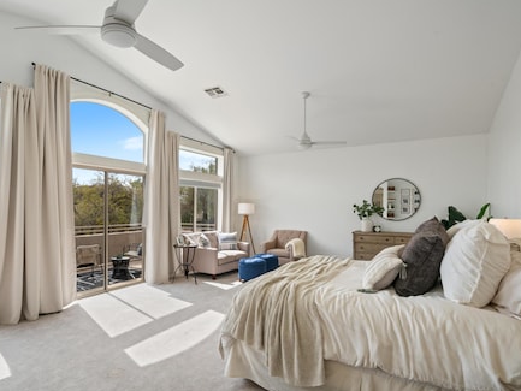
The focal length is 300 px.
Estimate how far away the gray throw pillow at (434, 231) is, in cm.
237.4
